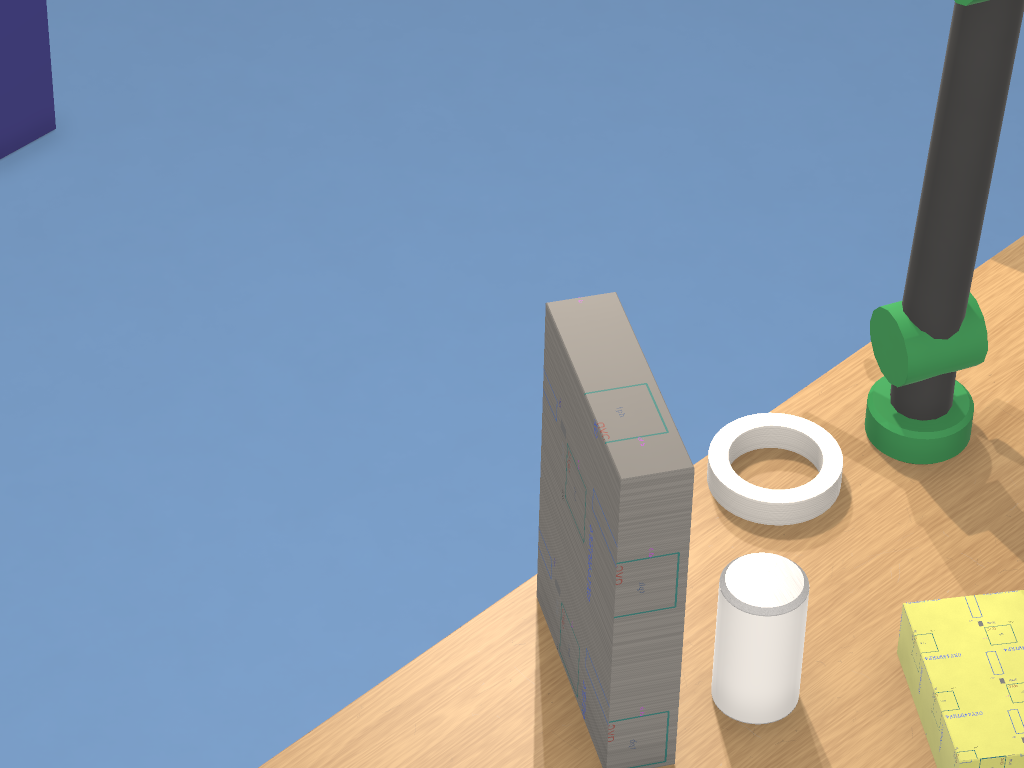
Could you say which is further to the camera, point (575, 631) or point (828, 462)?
point (828, 462)

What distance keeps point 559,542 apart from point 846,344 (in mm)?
1772

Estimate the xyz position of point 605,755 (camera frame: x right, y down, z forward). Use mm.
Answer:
(69, 273, 2801)

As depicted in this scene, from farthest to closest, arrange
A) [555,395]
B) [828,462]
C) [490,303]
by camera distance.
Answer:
[490,303]
[828,462]
[555,395]

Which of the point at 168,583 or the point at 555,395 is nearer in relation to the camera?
the point at 555,395

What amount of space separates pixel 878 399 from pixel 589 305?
16.19 inches

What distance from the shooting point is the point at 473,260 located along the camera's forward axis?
183.98 inches

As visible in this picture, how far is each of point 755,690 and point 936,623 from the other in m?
0.15

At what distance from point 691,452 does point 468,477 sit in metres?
0.26

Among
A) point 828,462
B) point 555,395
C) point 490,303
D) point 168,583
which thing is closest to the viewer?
point 555,395

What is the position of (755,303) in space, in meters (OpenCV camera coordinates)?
(0.295, -0.097, 4.621)

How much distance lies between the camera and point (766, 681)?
2819 millimetres

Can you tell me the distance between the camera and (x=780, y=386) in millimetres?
4506

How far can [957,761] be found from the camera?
2.76 meters

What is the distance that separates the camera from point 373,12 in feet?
16.61

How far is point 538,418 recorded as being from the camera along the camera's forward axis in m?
4.46

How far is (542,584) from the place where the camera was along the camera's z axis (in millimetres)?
2923

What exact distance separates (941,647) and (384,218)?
1991 mm

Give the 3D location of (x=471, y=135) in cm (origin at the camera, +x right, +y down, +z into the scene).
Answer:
(-5.2, -31.7, 486.3)

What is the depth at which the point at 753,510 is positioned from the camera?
3013 mm

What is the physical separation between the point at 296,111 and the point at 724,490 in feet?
6.47

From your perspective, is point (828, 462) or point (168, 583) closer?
point (828, 462)

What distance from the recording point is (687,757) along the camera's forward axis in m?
2.83
